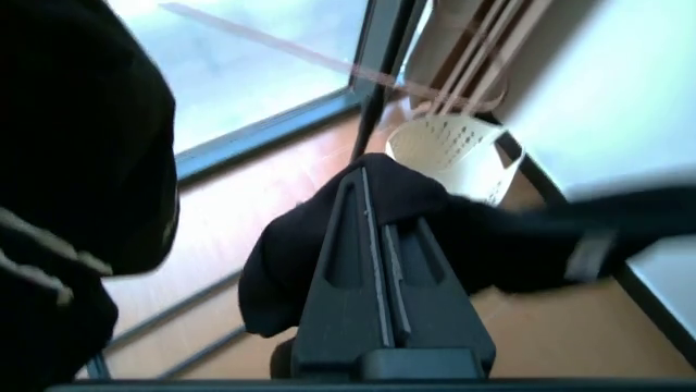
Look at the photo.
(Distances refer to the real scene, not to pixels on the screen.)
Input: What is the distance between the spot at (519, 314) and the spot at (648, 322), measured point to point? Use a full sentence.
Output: distance from the spot at (519, 314) to the spot at (648, 322) is roughly 0.53 metres
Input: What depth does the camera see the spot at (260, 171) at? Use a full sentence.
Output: The estimated depth of the spot at (260, 171) from the camera is 1.36 metres.
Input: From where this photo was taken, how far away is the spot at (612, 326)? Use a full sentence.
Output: The spot at (612, 326) is at a depth of 1.32 metres.
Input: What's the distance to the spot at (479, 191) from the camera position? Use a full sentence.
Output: Looking through the camera, the spot at (479, 191) is about 1.28 metres away.
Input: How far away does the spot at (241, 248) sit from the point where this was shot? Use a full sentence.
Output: The spot at (241, 248) appears at a camera distance of 1.21 metres.
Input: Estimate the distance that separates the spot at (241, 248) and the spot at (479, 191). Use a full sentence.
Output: The distance from the spot at (241, 248) to the spot at (479, 191) is 0.86 metres.
